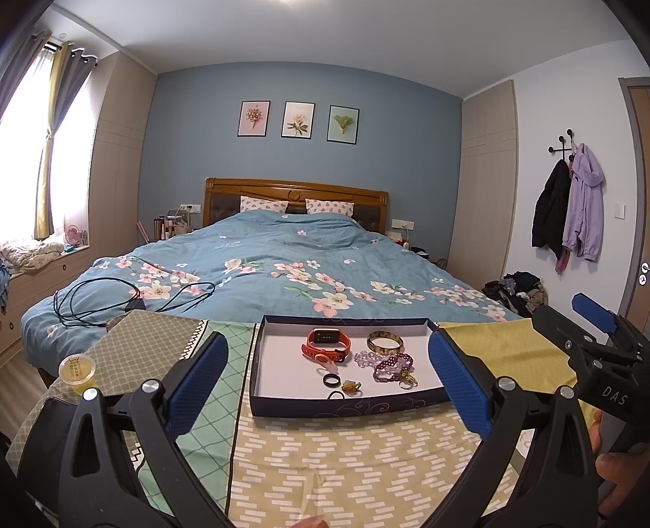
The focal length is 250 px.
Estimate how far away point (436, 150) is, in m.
2.367
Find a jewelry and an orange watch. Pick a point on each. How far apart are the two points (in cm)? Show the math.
Jewelry: at (382, 351), depth ~ 36.2 cm
Orange watch: at (319, 336), depth ~ 37.6 cm
Gap across the image ~ 9.9 cm
Depth gap = 37.6 - 36.2 = 1.4 cm
Straight-line distance = sqrt(gap across the image**2 + depth gap**2) = sqrt(9.9**2 + 1.4**2) = 10.0 cm
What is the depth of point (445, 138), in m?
2.339
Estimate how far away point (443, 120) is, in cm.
228.5
